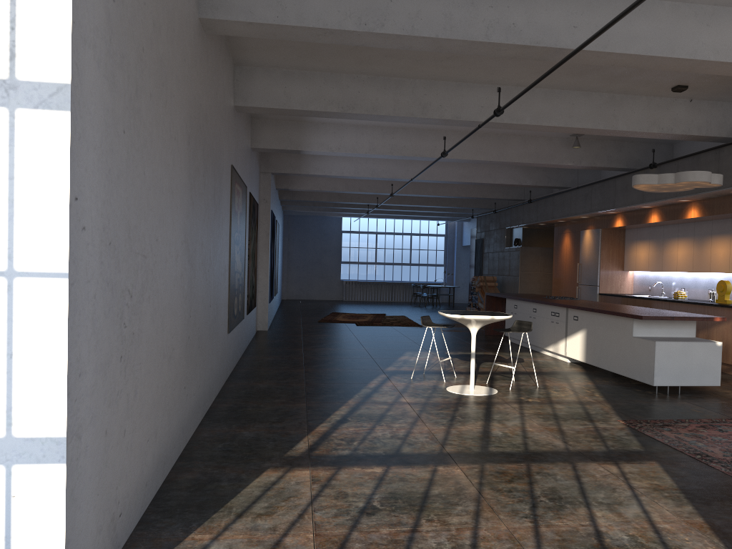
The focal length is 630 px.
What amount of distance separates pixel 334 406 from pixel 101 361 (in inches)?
157

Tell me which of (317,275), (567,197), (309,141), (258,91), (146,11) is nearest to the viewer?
(146,11)

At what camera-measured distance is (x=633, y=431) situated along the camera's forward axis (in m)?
5.93

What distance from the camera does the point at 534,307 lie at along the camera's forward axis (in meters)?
11.7

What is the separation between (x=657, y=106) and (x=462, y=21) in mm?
4592

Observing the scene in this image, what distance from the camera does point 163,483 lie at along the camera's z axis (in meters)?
4.19

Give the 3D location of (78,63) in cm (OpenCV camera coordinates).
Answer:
(-121, -87, 244)

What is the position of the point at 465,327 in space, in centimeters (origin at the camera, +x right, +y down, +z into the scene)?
(185, 99, 1622)

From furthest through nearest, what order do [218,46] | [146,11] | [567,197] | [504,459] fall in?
[567,197] → [218,46] → [504,459] → [146,11]

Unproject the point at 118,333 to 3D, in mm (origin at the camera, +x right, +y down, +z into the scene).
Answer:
(-1331, 219, 3069)

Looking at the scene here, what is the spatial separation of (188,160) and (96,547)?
2.97 m

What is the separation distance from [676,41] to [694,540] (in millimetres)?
4413

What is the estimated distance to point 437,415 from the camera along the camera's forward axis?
20.8 ft

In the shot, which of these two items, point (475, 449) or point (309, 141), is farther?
point (309, 141)

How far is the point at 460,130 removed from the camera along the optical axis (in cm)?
1138

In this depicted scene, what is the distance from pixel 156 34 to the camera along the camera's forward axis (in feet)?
12.2

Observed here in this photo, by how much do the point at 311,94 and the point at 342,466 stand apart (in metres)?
5.23

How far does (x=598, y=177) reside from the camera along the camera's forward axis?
14.9m

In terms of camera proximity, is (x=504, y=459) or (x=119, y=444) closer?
(x=119, y=444)

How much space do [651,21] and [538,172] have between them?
900 cm

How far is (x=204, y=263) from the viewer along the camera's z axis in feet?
19.2

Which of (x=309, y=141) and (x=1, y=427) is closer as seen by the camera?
(x=1, y=427)

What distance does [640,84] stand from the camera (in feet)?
27.3
